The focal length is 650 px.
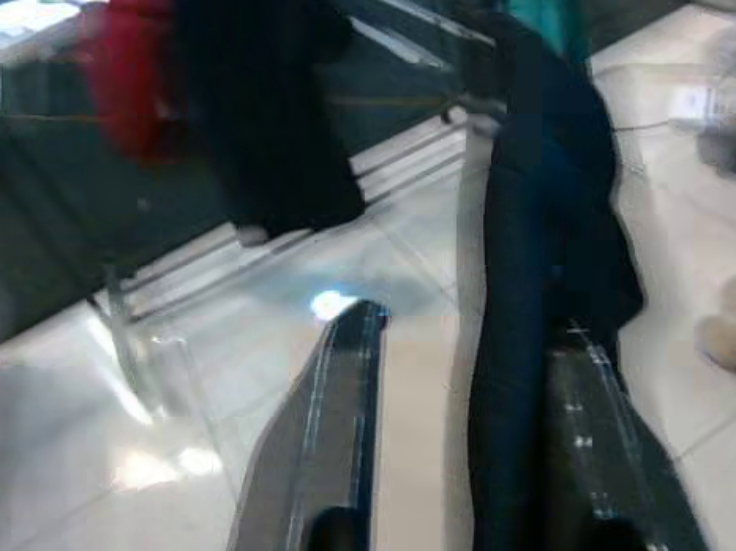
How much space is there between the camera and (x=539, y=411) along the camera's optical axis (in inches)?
3.09

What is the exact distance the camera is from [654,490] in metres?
0.066

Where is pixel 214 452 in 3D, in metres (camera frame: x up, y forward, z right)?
(-0.320, 1.195, -0.278)

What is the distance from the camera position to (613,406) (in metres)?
0.073

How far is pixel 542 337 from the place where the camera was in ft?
0.280

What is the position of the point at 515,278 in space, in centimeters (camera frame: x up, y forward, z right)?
(0.0, 9.6, 2.2)

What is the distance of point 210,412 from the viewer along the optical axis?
1.259 m

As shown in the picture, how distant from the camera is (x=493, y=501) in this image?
7.7cm

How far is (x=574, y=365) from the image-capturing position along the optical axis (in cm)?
7.8

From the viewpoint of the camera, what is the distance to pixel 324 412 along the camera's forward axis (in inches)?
3.21

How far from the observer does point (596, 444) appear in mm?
69

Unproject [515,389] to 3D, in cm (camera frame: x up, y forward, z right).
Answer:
(-1.4, 8.1, 1.9)
